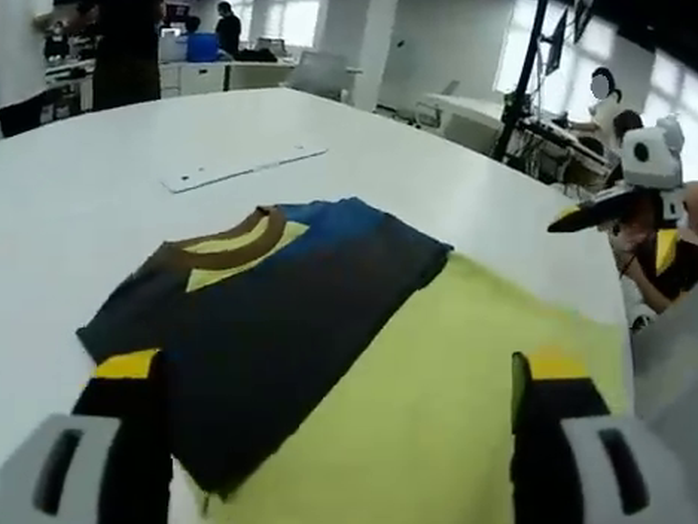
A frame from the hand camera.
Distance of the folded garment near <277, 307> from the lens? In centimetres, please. 23.2 cm
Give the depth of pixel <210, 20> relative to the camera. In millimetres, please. 4857 mm
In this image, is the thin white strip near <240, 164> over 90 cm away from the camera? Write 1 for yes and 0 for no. 0
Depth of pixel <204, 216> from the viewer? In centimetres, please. 31.5 cm
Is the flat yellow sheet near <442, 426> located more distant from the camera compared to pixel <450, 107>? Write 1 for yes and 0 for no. 0
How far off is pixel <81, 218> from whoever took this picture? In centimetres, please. 26.1 cm
